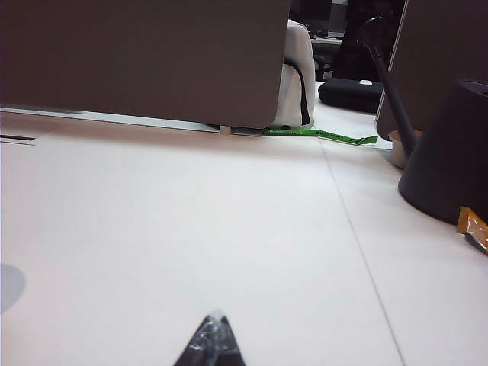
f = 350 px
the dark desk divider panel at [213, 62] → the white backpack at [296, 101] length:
20 centimetres
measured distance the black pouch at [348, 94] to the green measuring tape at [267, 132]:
39 centimetres
